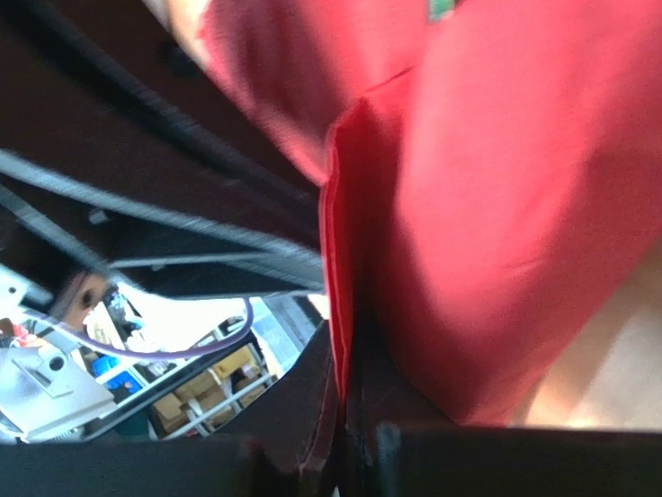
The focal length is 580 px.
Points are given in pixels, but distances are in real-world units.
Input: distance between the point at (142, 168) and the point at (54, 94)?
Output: About 0.8 inches
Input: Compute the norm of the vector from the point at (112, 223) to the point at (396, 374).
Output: About 3.4 inches
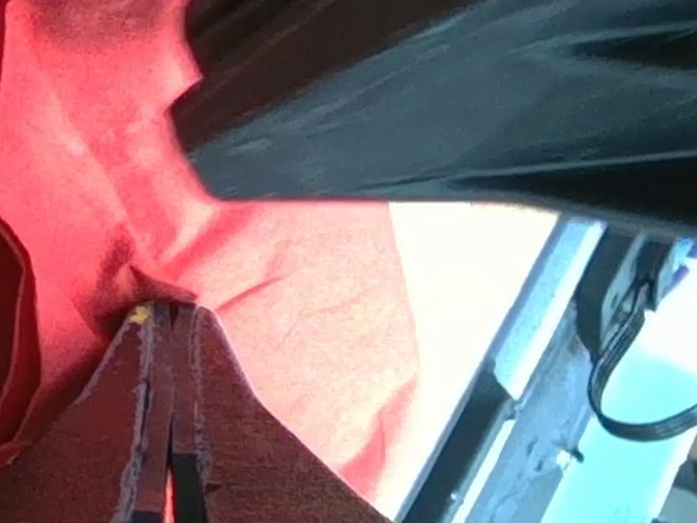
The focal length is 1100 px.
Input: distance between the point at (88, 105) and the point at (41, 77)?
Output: About 0.3 inches
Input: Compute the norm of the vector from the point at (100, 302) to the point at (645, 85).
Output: About 2.9 inches
